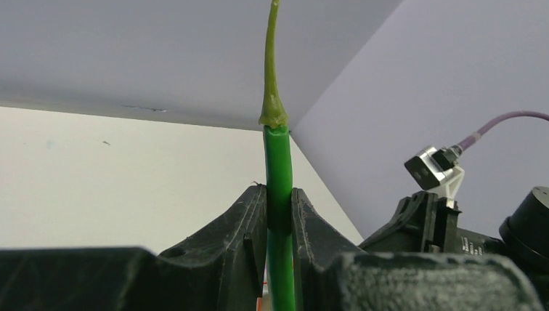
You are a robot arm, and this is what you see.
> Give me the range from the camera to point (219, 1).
About 590 mm from the camera.
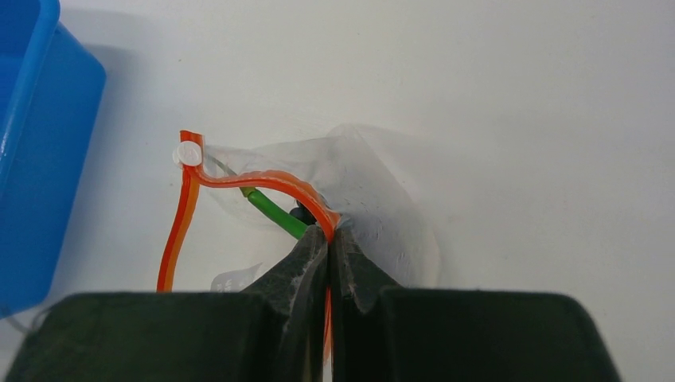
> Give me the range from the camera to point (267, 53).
About 469 mm from the camera.
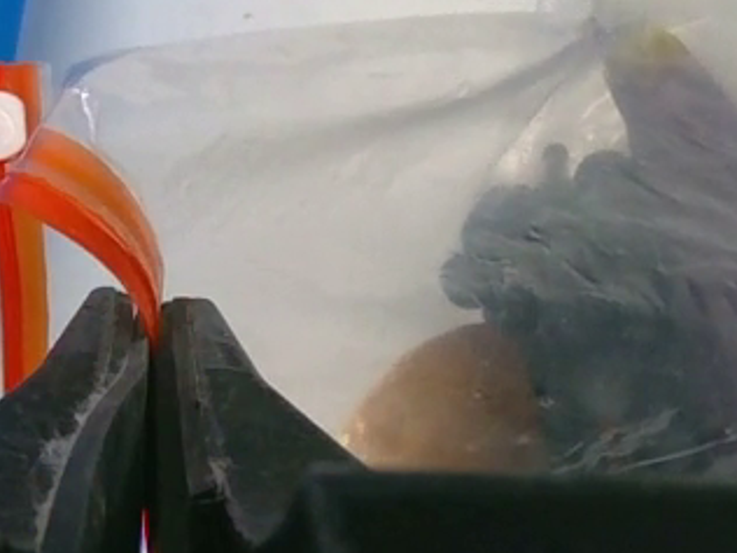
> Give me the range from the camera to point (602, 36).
About 351 mm from the camera.
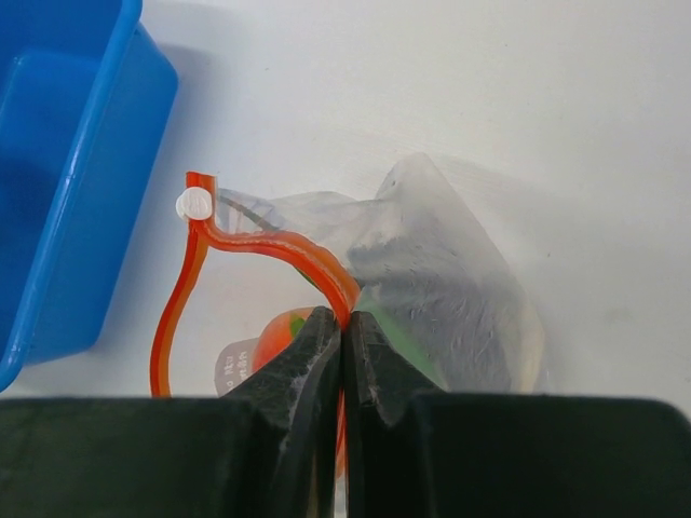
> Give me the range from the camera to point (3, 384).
About 374 mm from the camera.
